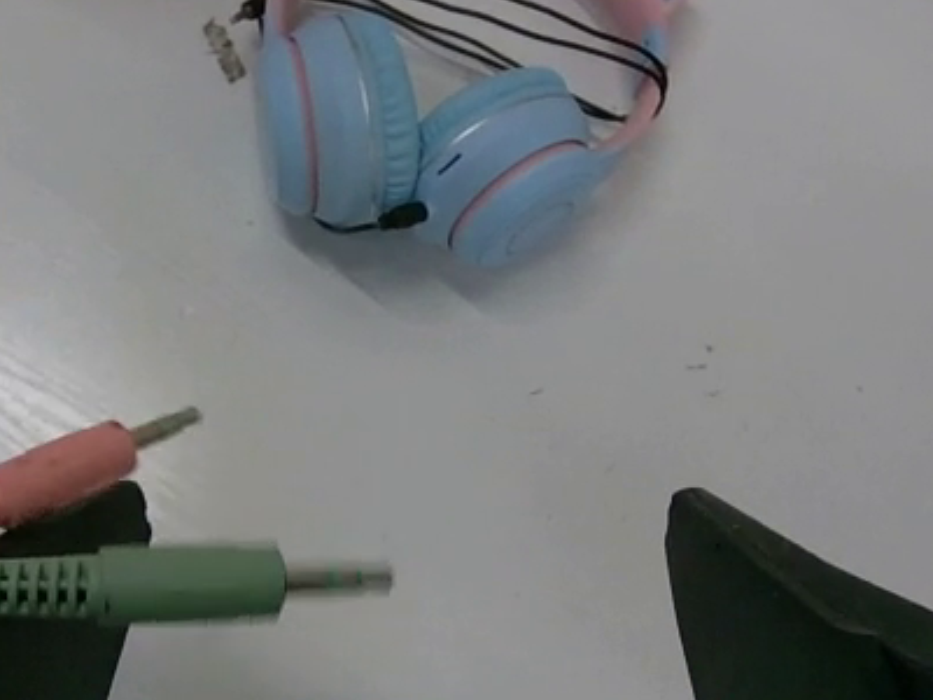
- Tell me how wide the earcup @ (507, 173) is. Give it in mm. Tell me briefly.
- In reality, the earcup @ (507, 173) is 72 millimeters wide.
